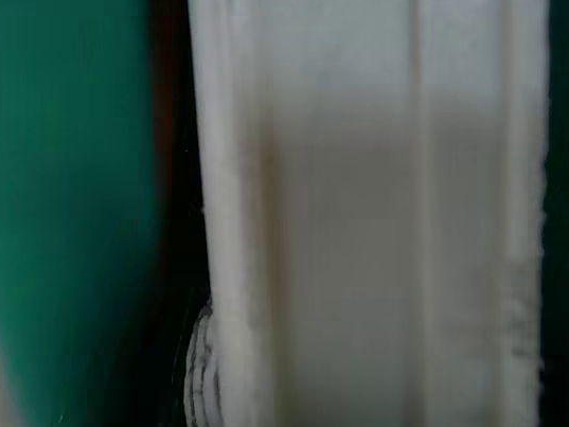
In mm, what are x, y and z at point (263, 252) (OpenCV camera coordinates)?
(-3, 5, 58)

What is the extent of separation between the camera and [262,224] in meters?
0.057

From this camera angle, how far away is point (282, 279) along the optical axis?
0.191 ft

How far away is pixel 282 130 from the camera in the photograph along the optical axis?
2.20 inches

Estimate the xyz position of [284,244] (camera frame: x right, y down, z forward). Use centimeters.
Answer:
(0.0, 0.4, 5.8)

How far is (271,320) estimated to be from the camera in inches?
2.29

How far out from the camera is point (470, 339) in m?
0.060

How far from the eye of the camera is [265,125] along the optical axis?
0.182ft

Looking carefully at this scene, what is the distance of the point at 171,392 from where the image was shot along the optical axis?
6.0 cm

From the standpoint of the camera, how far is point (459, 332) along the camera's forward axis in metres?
0.059

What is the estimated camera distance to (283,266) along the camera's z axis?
58mm
